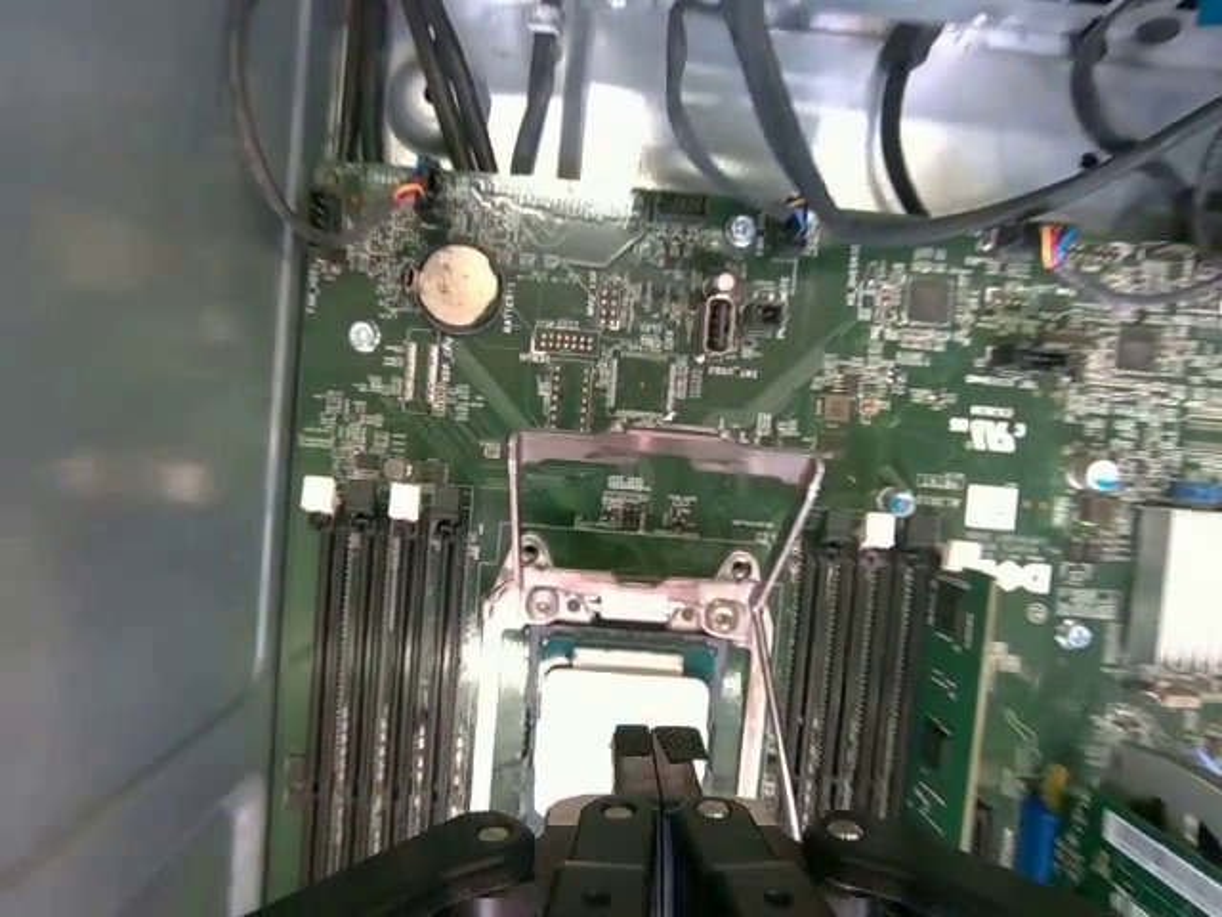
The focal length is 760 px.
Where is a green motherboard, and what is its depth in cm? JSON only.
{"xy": [917, 384], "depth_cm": 20.3}
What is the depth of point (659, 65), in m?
0.21
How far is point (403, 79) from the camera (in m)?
0.21
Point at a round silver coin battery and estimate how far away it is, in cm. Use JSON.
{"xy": [459, 285], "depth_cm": 19.2}
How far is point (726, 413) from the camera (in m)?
0.20
